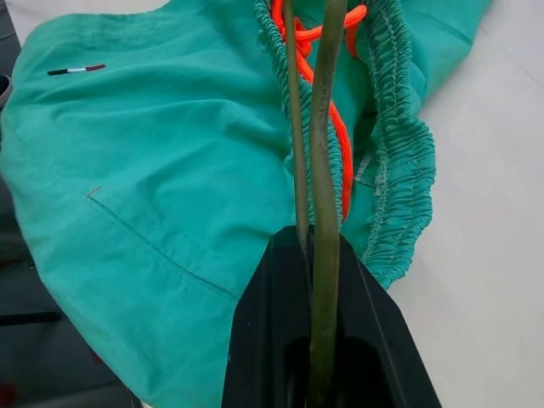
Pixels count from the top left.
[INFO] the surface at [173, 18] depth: 25.0 cm
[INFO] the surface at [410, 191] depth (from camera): 13.1 cm
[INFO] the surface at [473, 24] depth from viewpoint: 27.1 cm
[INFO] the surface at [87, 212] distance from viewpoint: 16.5 cm
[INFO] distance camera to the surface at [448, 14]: 26.5 cm
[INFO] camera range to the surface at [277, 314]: 6.0 cm
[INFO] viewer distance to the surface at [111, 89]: 21.2 cm
